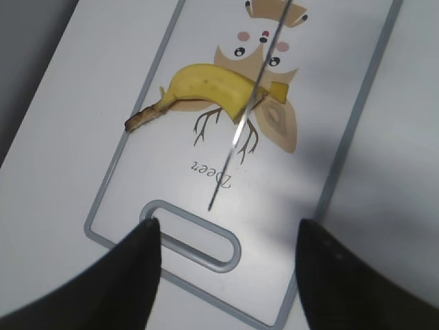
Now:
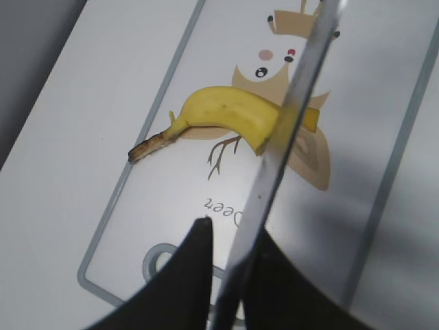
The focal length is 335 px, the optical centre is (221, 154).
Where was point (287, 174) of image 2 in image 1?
[261, 140]
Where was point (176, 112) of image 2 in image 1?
[165, 87]
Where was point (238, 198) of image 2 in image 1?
[219, 161]
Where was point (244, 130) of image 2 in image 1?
[224, 103]
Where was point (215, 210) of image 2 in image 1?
[200, 171]
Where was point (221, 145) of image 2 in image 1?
[205, 116]
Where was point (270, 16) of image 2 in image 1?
[247, 2]
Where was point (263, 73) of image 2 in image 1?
[241, 53]
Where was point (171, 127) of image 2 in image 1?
[161, 100]
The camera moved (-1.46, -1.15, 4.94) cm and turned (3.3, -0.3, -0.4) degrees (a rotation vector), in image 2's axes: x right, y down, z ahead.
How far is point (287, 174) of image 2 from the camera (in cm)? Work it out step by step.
Same point in image 1: (261, 140)
Lens distortion: small
Corrected for the turn = (261, 140) rotated by (-3.3, 0.3, 0.4) degrees = (263, 160)
Shift in x = 263 − 287 = -24 px
Pixels from centre = 263 − 221 = 42 px
Depth = (focal length × move right − pixels from centre × move ahead) / shift = (335 × (-1.46) − 42 × 4.94) / (-24) = (-489.1 − 207.48) / (-24) = -696.58 / (-24) = 29.0 cm
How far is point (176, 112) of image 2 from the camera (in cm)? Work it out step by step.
Same point in image 1: (165, 87)
Lens distortion: small
Corrected for the turn = (165, 87) rotated by (-3.3, 0.3, 0.4) degrees = (168, 107)
Shift in x = 168 − 176 = -8 px, too small to triangulate
Estimated depth ≈ 32.1 cm
